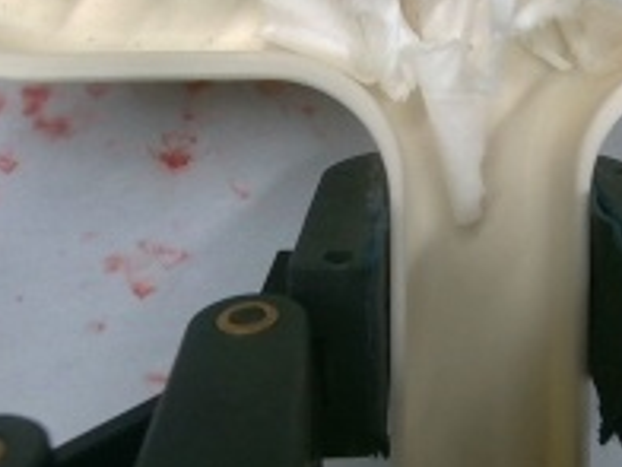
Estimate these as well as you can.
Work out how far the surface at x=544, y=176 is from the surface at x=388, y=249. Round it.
1 inch
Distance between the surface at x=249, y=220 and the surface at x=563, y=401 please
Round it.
2 inches
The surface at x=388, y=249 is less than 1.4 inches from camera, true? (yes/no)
no
